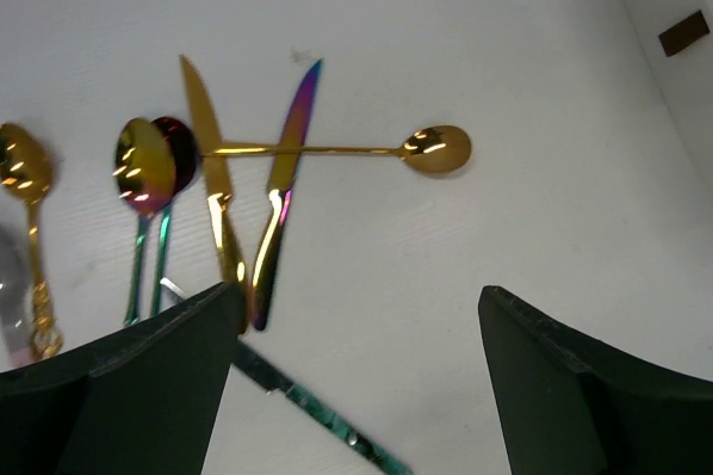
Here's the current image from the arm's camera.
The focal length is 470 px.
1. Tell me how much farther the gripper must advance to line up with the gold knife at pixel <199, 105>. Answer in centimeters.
22.3 cm.
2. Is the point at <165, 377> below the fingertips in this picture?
Yep.
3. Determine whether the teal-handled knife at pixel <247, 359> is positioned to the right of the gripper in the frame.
Nope.
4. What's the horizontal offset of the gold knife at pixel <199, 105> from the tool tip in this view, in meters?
0.131 m left.
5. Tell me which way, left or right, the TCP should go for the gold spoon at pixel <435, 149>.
Right.
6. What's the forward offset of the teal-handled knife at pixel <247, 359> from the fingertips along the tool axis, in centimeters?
6.4 cm.
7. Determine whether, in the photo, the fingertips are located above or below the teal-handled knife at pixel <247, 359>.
Above.
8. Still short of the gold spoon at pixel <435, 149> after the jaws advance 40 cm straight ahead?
Nope.
